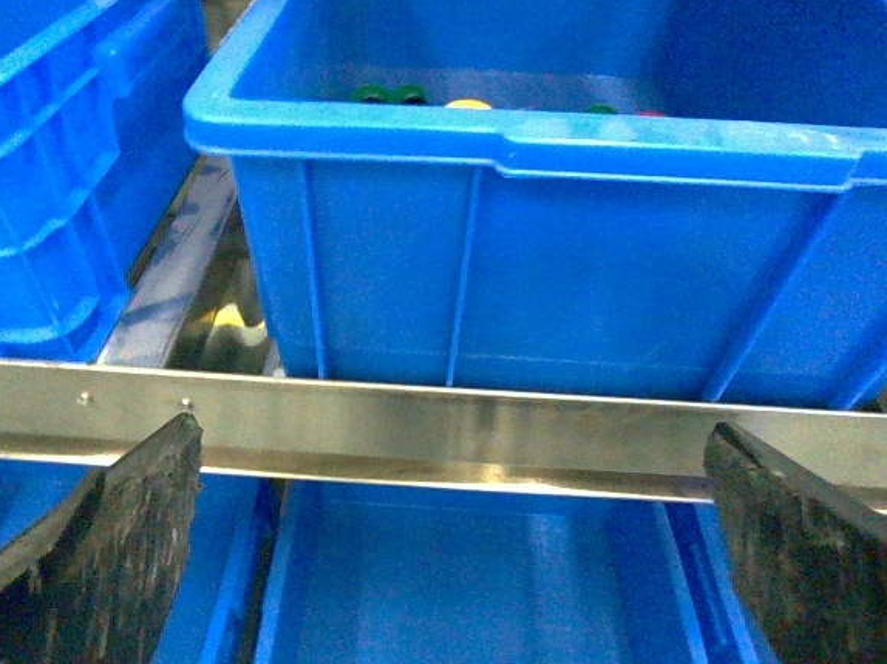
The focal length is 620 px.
Relative to the hand, does the blue bin at (535, 243) fall on the left or right? right
Tell me whether the jaws would still fall short of the blue bin at (535, 243) once pushed 0.2m along their axis. no
